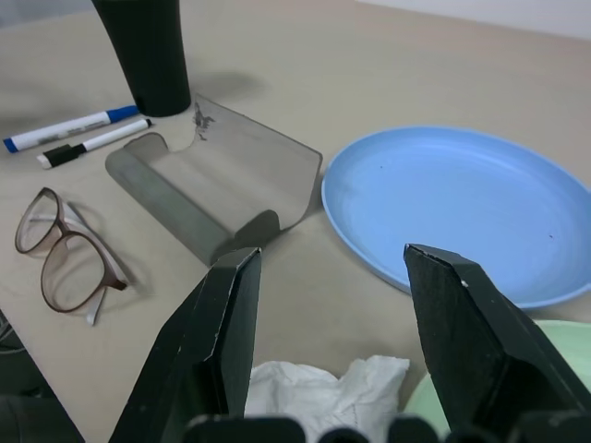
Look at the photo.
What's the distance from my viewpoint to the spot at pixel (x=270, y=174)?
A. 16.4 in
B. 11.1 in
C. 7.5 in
B.
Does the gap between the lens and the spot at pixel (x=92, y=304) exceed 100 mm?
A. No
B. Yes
B.
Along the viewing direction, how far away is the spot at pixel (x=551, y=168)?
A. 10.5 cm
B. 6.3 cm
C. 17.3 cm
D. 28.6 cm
D.
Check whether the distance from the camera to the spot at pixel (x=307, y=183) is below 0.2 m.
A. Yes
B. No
B.
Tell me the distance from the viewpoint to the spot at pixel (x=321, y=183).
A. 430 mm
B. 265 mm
B.
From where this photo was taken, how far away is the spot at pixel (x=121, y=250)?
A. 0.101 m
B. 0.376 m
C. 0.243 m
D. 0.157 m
C.
